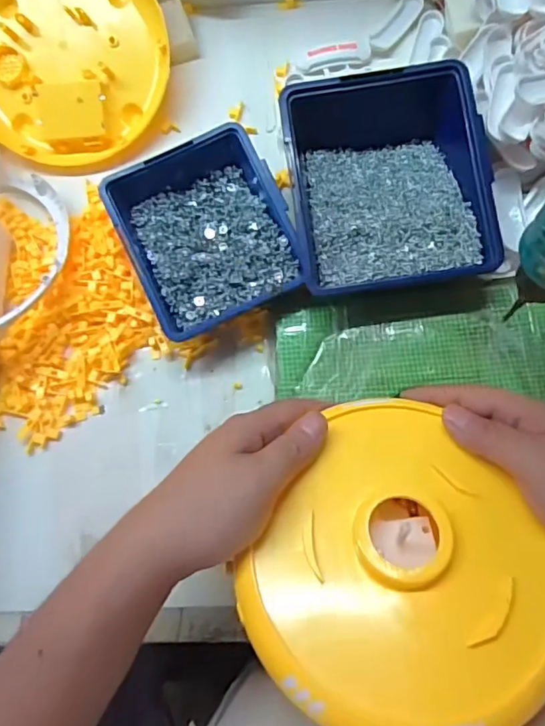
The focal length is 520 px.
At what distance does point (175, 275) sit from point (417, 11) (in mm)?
343

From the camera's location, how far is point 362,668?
0.829 ft

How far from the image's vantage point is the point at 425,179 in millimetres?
399

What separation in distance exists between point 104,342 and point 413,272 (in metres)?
0.249

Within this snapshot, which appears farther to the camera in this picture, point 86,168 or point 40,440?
point 86,168

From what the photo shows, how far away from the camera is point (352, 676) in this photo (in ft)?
0.826

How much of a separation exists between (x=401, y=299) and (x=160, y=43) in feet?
0.998

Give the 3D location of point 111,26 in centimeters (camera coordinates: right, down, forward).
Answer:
(-14.5, -30.4, 45.6)

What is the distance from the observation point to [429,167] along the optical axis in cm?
40.7

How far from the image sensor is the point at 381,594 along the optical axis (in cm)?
26.7

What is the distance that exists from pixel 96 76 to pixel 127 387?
0.281 metres

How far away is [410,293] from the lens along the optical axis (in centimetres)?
39.9

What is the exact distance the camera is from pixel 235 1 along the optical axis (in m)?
0.480

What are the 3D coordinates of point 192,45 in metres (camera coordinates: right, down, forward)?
(-0.076, -0.304, 0.481)

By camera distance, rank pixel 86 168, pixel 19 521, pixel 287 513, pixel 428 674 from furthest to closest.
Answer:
pixel 86 168 → pixel 19 521 → pixel 287 513 → pixel 428 674

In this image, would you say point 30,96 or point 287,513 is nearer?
point 287,513

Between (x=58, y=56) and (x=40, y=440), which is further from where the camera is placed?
(x=58, y=56)

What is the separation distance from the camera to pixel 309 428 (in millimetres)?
308

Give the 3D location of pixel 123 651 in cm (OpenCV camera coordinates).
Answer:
(-7.9, 15.3, 28.7)

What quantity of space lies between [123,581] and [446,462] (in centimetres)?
18.6

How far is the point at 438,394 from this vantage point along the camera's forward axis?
340 millimetres

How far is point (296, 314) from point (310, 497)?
0.156 meters

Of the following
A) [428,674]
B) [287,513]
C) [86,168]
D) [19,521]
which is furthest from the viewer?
[86,168]
